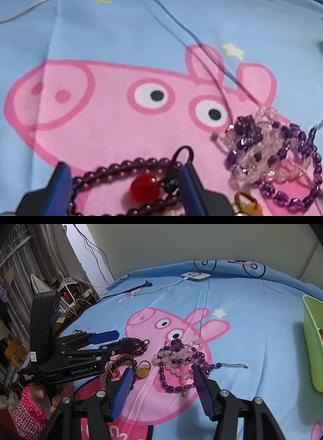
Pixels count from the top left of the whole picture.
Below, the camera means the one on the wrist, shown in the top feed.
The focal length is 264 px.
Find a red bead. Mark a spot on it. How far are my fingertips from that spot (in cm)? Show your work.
Where the fingertips would meet: at (123, 177), depth: about 13.1 cm
Red bead: at (142, 187), depth: about 13.1 cm
Ahead = object depth - fingertip depth = 13.1 - 13.1 = 0.0 cm
Right of the fingertips: about 1.0 cm
Down from the fingertips: about 0.5 cm
Straight-line distance = sqrt(ahead^2 + right^2 + down^2) = sqrt(0.0^2 + 1.0^2 + 0.5^2) = 1.1 cm
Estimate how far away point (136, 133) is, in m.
0.16
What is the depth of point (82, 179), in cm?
13.8
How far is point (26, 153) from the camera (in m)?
0.15
